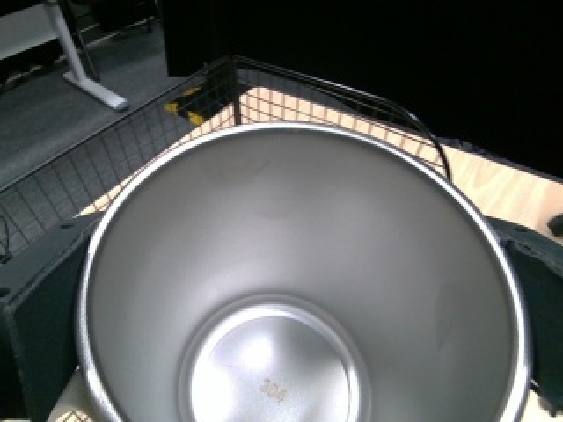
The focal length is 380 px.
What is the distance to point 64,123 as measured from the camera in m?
1.617

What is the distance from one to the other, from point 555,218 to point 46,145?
5.559 feet

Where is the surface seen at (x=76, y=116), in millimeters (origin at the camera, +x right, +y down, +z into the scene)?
(-926, -426, 1654)

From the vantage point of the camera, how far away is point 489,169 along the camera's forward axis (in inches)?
18.70

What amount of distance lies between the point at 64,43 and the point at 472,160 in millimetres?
1872

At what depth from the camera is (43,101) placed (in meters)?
1.754

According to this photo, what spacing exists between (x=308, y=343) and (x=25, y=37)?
6.757 ft

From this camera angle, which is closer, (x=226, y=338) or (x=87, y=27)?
(x=226, y=338)

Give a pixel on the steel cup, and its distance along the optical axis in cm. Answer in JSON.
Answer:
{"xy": [303, 282], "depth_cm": 11.8}

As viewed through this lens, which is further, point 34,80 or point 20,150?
point 34,80

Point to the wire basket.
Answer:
(145, 139)

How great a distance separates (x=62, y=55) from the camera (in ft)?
6.748

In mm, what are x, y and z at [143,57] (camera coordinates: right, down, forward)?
(-784, -873, 2105)

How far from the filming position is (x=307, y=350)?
0.113 m

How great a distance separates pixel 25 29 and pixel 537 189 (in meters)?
1.987

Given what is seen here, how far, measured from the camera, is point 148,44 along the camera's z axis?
2227mm

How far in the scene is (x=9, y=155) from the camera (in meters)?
1.463

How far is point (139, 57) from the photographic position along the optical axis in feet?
6.907
